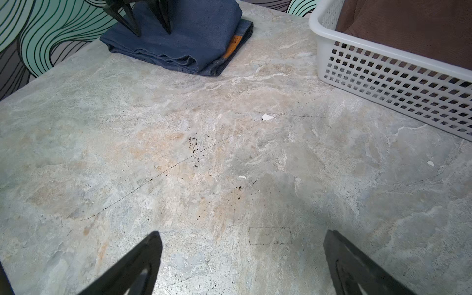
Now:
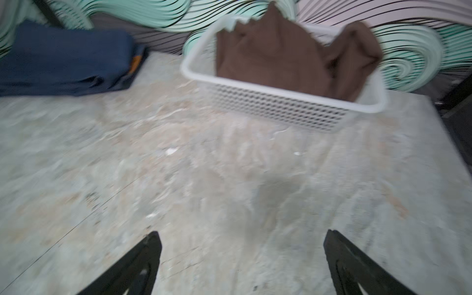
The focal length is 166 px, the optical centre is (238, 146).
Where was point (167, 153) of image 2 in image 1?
[262, 118]
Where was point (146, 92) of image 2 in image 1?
[246, 48]
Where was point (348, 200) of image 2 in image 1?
out of view
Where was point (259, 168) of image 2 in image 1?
[372, 166]
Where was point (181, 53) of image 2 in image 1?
[286, 10]
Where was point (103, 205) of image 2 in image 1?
[201, 152]
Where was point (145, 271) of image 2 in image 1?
on the gripper
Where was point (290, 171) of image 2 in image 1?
[418, 184]
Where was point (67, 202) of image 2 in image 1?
[173, 139]
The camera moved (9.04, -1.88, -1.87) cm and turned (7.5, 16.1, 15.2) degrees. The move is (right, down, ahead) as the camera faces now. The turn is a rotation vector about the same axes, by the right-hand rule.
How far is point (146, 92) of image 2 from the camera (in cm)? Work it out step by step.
Match in image 1: (246, 48)
Lens distortion: small, but non-square pixels can throw off triangulation
Depth by eye ≈ 42.4 cm
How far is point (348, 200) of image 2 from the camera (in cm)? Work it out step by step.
Match in image 1: out of view, so can't triangulate
Depth by eye ≈ 28.2 cm
